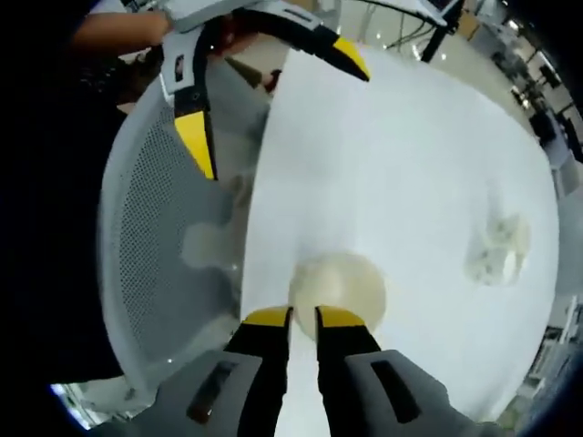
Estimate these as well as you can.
Please tell me the depth of the point at (465,226) as seen from the camera. (in inches) Digits only.
=> 9.3
Is the point at (170,228) nearer to the camera than the point at (288,69), or the other way round?
=> point at (170,228)
Range to the point at (308,174)? (in inches) Digits only.
=> 9.8
Can you estimate how far the point at (450,264) is from the point at (184,256)? (in inches) Digits only.
=> 14.7
Find the distance between the point at (450,264) and the camera. (in inches) Digits only.
=> 9.0
Need depth of the point at (350,248) from the camera. (in inches) Digits only.
=> 9.3
I want to know how far the point at (184,256) is from the camera. (in inches) Digits only.
=> 7.8
how far apart the point at (465,226) and the point at (350,248)
(in inches) Digits only.
=> 8.5
